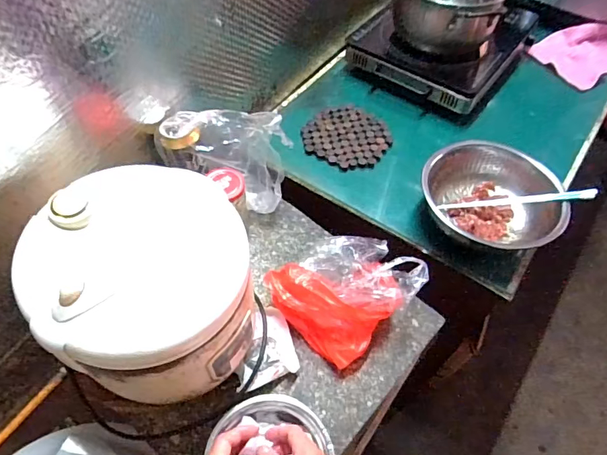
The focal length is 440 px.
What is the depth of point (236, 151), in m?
0.665
